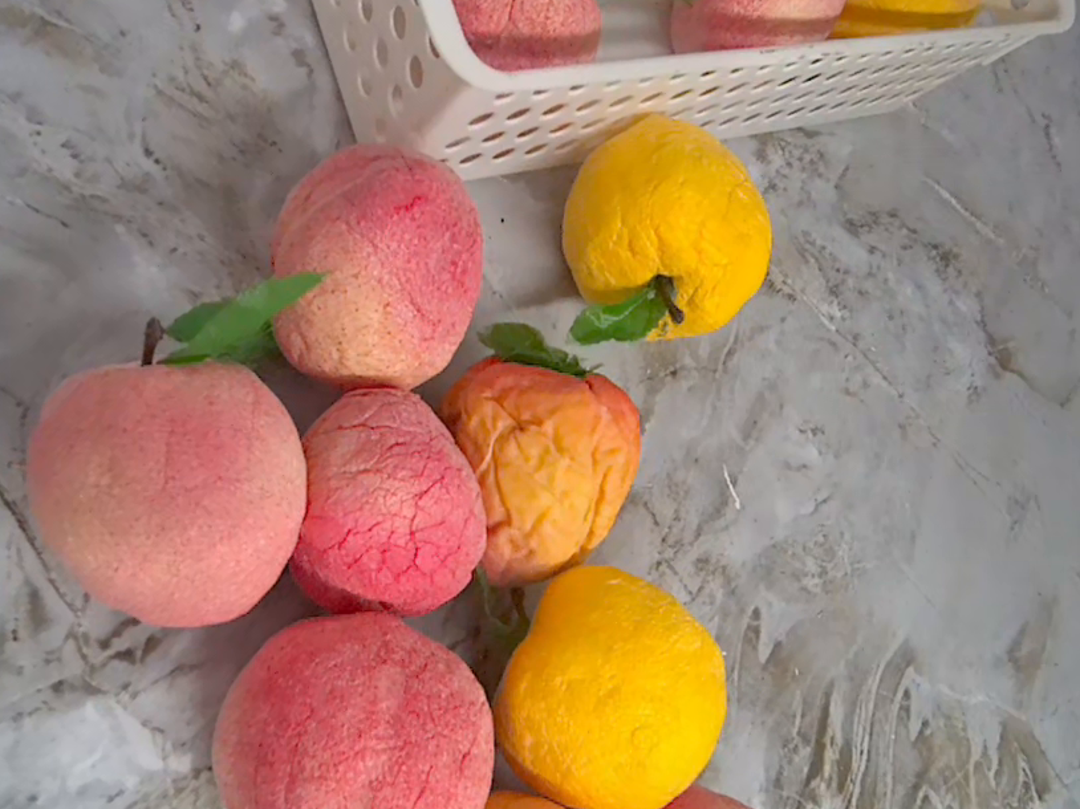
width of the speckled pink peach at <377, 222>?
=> 6.0 cm
